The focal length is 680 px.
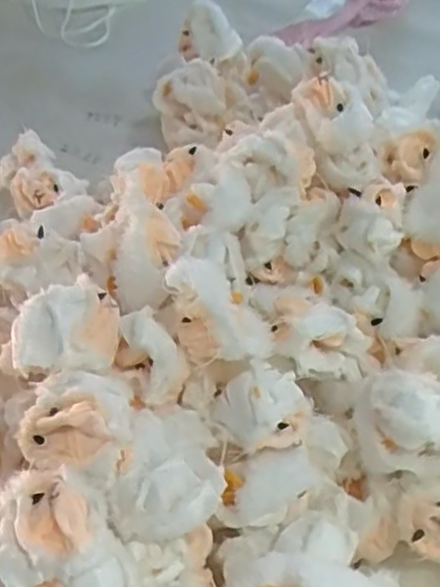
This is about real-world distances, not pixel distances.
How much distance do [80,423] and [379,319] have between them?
20.0cm

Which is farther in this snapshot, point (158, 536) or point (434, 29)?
point (434, 29)

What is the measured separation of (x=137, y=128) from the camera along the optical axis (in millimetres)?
659

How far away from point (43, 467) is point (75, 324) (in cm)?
7.5

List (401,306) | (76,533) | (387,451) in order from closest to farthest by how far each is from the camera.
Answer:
(76,533)
(387,451)
(401,306)

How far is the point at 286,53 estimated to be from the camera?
587mm

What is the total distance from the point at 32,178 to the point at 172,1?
0.40m

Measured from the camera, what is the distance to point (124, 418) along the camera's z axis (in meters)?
0.33

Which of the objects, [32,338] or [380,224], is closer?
[32,338]

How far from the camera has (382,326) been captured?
1.375 feet

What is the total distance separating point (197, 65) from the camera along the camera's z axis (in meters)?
0.57

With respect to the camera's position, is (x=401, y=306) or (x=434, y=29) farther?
(x=434, y=29)

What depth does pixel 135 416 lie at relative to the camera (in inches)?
13.31

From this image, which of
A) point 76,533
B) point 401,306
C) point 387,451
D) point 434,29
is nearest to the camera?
point 76,533

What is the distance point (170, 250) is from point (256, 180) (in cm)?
8.8

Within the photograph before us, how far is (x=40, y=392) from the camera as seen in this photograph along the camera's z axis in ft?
1.08

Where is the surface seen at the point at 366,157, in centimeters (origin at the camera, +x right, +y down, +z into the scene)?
(9.8, -9.1, 46.6)

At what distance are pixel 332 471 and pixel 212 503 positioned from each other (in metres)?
0.09

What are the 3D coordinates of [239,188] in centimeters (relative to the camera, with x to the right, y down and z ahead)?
(1.2, -6.8, 44.5)

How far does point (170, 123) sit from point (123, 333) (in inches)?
11.18

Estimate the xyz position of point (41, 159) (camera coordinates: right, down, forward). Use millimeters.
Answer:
(-145, -109, 549)

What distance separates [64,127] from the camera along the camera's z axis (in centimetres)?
71.1

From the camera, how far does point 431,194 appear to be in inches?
17.67
